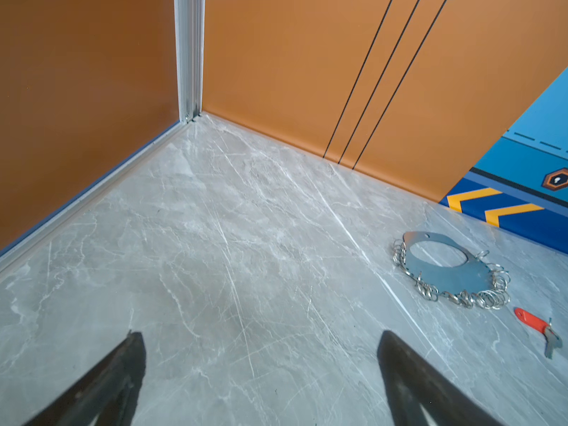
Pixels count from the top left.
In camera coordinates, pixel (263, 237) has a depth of 351 millimetres.
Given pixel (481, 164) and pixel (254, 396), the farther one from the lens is pixel (481, 164).
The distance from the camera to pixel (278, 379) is 241 millimetres.
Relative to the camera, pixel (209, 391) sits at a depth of 218 millimetres.
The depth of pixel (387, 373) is 95 millimetres.
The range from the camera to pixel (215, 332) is 250 millimetres.
